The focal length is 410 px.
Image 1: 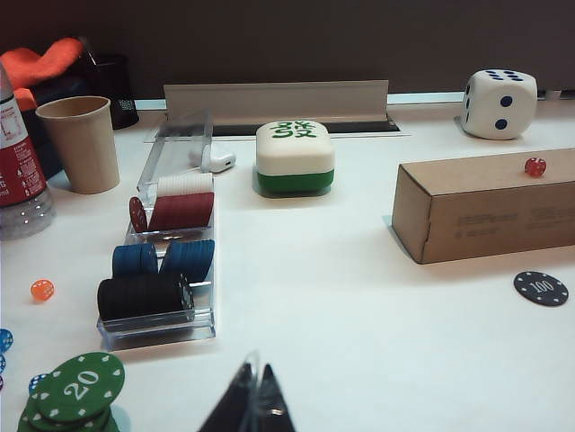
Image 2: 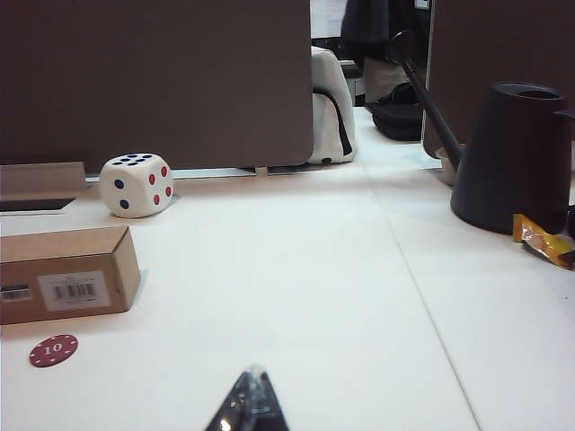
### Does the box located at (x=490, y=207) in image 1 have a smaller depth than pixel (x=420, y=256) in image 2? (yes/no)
yes

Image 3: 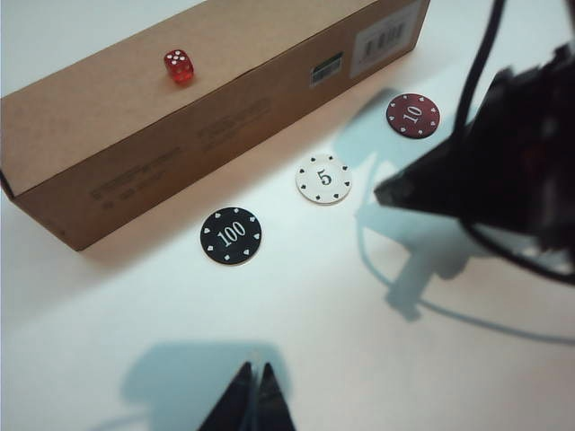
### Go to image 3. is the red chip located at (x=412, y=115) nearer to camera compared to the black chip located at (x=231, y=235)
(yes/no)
no

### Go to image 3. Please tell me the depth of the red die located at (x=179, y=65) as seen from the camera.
0.216 meters

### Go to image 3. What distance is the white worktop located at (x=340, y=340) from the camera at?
0.233 meters

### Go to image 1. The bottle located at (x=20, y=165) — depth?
0.368 meters

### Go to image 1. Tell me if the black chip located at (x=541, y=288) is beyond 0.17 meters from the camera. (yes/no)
yes

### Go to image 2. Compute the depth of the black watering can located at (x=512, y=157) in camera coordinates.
0.495 meters

